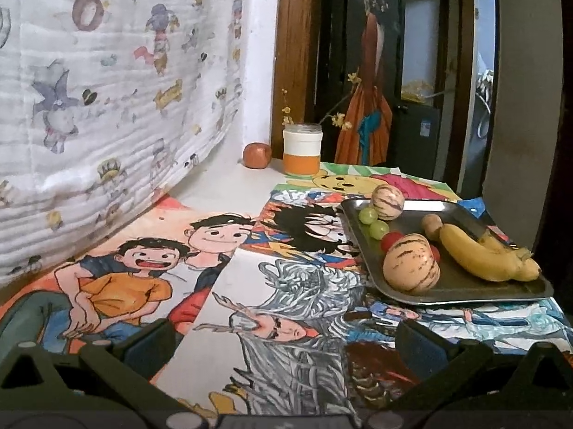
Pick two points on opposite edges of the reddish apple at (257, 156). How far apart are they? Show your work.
Physical span ≈ 6.5 cm
Opposite edges: (242, 156), (271, 156)
Span in pixels = 271 - 242 = 29 px
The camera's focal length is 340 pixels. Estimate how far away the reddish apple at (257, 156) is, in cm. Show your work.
Distance = focal length * physical span / span in pixels = 340 * 6.5 / 29 = 76.2 cm
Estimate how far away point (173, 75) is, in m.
0.377
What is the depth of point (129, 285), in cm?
27.1
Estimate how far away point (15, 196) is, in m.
0.188
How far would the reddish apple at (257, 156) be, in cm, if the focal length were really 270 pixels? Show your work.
Distance = focal length * physical span / span in pixels = 270 * 6.5 / 29 = 60.5 cm
